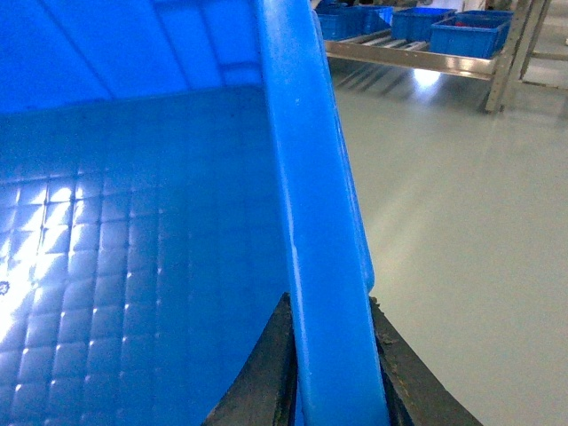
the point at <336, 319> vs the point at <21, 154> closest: the point at <336, 319>
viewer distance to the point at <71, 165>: 271 mm
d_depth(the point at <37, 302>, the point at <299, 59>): 144 mm
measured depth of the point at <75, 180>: 267 mm
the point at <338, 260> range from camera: 77 mm
